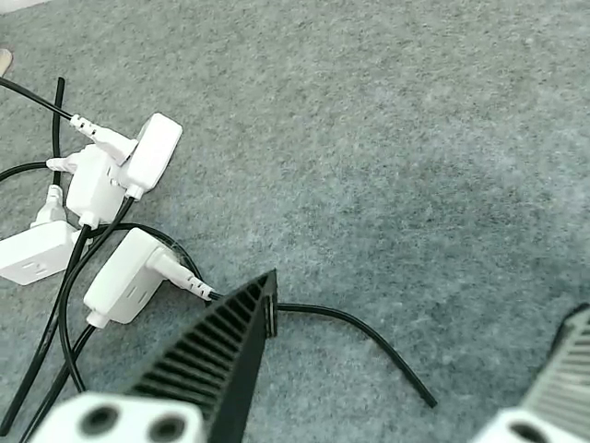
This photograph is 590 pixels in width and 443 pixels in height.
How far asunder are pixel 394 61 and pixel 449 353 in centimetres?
18.3

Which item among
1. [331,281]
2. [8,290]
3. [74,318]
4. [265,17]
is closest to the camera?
[331,281]

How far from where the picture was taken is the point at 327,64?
28.6 centimetres

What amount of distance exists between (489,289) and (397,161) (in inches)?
3.33

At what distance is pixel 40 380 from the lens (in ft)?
0.785

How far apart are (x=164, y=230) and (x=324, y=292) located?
112 mm

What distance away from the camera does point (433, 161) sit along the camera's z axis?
23.2 cm

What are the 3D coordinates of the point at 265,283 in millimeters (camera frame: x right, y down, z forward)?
(-9, 19, 128)

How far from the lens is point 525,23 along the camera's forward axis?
0.258 m

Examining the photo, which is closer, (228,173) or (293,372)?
(293,372)

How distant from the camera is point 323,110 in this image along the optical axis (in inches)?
10.60

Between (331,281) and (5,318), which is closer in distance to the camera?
(331,281)

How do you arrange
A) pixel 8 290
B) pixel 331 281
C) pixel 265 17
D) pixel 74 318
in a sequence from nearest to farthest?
pixel 331 281 < pixel 74 318 < pixel 8 290 < pixel 265 17

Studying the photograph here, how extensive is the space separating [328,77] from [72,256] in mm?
196

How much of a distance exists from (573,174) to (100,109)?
1.061 feet

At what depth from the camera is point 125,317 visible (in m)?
0.230

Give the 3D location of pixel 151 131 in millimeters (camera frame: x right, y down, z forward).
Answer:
(-90, -57, 263)

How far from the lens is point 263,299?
121 millimetres

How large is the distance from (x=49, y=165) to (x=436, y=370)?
276mm

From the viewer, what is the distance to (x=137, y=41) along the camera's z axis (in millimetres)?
356

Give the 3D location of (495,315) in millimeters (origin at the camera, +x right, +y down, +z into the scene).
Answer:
(92, 43, 191)

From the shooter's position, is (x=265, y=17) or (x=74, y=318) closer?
(x=74, y=318)

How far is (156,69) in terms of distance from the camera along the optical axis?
0.333m
